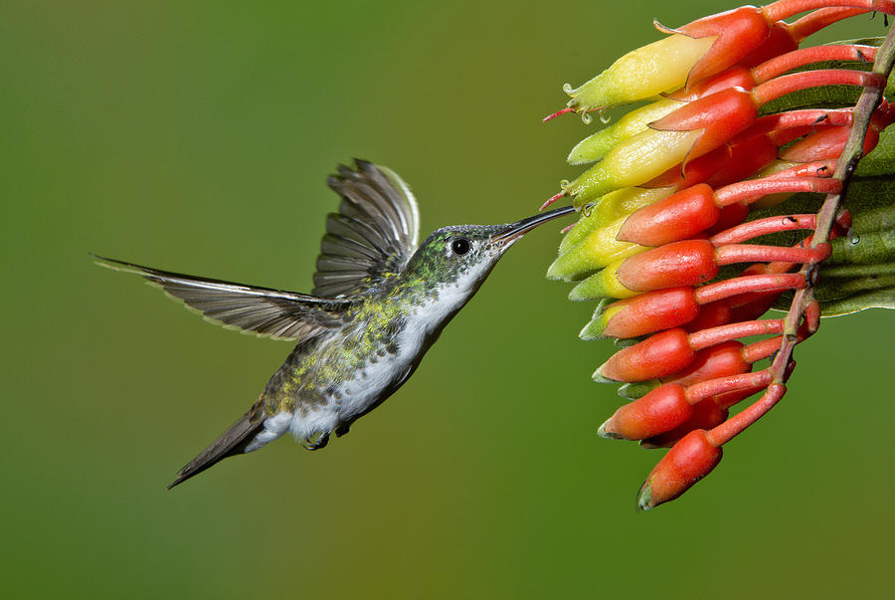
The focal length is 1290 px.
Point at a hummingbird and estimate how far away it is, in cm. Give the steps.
Location: (347, 311)
Opposite edges: (168, 487), (570, 208)
Apparent size = √((570 - 168)² + (487 - 208)²) = 489 px
Physical size ≈ 9.5 cm
Distance = focal length × physical size / apparent size = 1290 × 9.5 / 489 = 25.1 cm
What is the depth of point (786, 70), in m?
0.172
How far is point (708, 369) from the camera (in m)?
0.175
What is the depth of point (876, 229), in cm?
18.5
